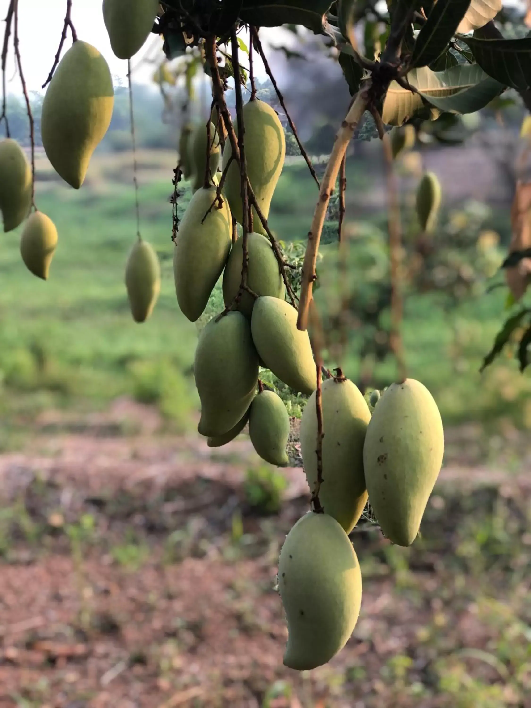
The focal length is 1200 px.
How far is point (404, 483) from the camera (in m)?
0.925
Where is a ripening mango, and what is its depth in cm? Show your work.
Position in the image: (403, 458)
Edge pixels: (396, 543), (408, 379)
Size in pixels = √((408 − 396)² + (543 − 379)²) = 164 px
Physical size ≈ 12.8 cm
Depth = focal length × physical size ÷ size in pixels = 1200 × 12.8 ÷ 164 = 93.7 cm
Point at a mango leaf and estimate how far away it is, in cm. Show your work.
Position in the image: (440, 92)
Edge pixels: (384, 103), (500, 83)
Size in pixels = √((500 − 384)² + (103 − 83)²) = 118 px
Physical size ≈ 10.1 cm
Depth = focal length × physical size ÷ size in pixels = 1200 × 10.1 ÷ 118 = 102.7 cm
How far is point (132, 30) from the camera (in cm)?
95.6
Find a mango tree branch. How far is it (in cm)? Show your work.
Position in the image: (324, 200)
Edge pixels: (297, 325), (369, 81)
Size in pixels = √((369 − 297)² + (325 − 81)²) = 254 px
Physical size ≈ 18.8 cm
Depth = focal length × physical size ÷ size in pixels = 1200 × 18.8 ÷ 254 = 88.8 cm
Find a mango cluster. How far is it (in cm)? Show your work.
Position in the image: (244, 311)
Edge pixels: (216, 113), (264, 459)
Size in pixels = √((264 − 216)² + (459 − 113)²) = 349 px
Physical size ≈ 29.7 cm
Depth = focal length × physical size ÷ size in pixels = 1200 × 29.7 ÷ 349 = 102.1 cm
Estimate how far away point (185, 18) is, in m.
1.003
